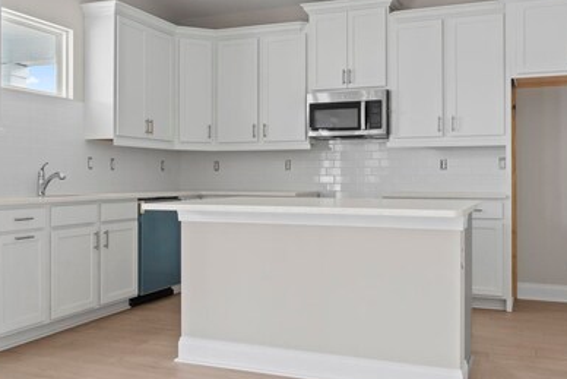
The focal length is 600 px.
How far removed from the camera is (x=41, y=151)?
4.63 metres

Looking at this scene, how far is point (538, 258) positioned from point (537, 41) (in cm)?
183

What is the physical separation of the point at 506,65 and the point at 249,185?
2.71 metres

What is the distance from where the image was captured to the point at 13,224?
12.1ft

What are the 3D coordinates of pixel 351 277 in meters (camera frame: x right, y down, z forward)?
(0.35, 0.45, 3.08)

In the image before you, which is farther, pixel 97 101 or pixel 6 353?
pixel 97 101

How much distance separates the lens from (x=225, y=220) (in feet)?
11.0

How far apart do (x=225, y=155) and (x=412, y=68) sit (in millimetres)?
2195

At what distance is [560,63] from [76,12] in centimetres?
386

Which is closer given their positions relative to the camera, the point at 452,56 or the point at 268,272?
the point at 268,272

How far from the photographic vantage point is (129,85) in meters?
5.14

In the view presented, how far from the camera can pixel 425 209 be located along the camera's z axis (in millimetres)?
2739

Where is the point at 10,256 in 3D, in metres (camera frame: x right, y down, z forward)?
(-1.66, 0.41, 3.68)

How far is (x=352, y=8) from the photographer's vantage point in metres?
5.27

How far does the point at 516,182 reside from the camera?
16.9ft

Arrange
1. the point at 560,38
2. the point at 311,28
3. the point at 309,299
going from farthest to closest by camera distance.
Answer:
the point at 311,28
the point at 560,38
the point at 309,299

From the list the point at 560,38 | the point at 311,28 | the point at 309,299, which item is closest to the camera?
the point at 309,299

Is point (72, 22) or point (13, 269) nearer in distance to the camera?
point (13, 269)

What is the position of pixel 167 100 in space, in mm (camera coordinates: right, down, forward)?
(-1083, -832, 5612)

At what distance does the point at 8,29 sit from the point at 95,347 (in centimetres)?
239

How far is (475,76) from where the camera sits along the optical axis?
4.90m

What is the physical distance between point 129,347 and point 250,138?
260cm

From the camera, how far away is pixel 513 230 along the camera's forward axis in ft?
16.1
